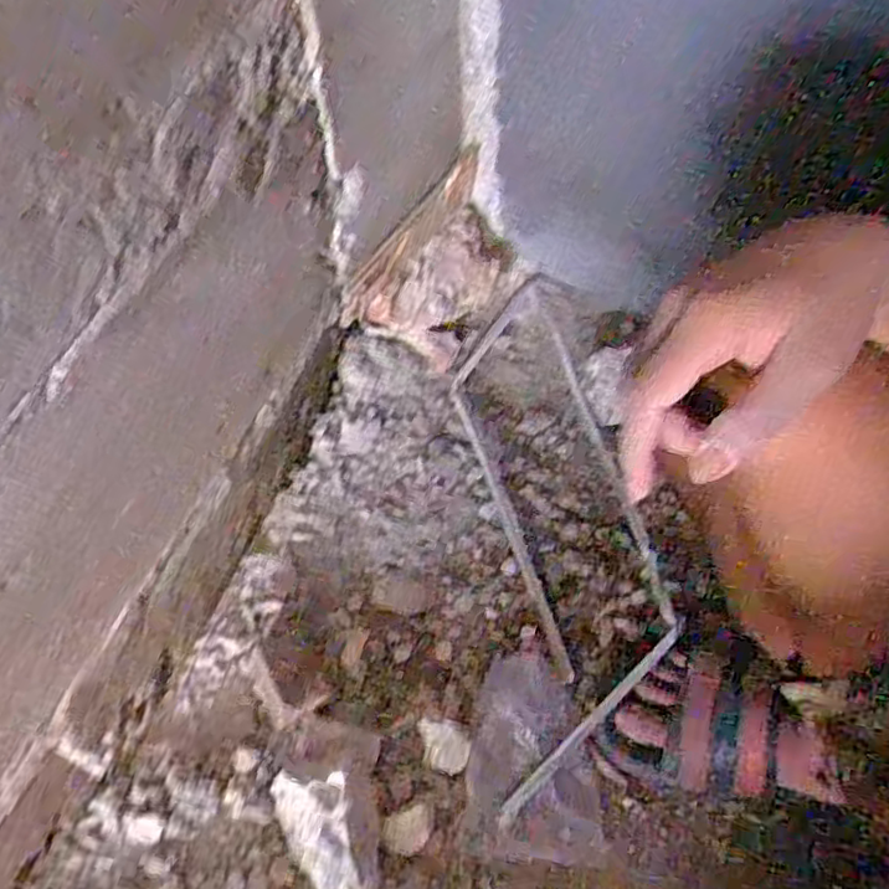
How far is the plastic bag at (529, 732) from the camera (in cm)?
63.0
